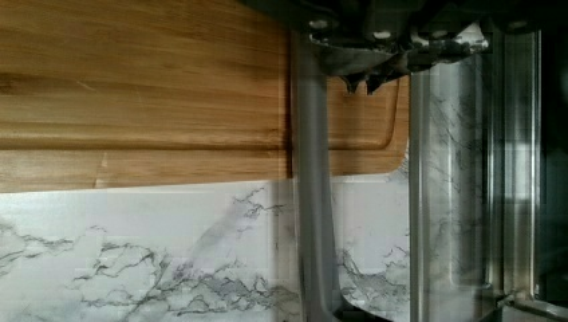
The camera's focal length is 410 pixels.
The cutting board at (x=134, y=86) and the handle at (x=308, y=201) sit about 9.1 cm from each other.
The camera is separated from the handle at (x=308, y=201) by 19.5 cm.
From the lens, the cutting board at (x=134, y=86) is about 16.3 cm away.
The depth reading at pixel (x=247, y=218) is 21.6 cm.
